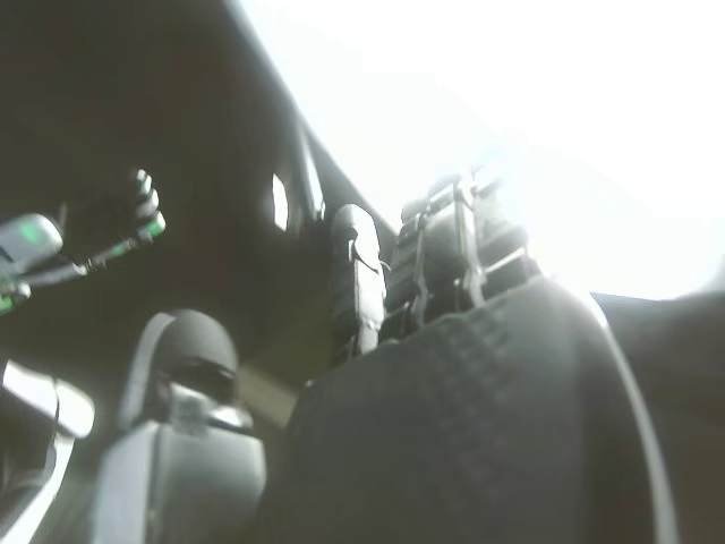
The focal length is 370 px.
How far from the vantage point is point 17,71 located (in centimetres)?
61.5
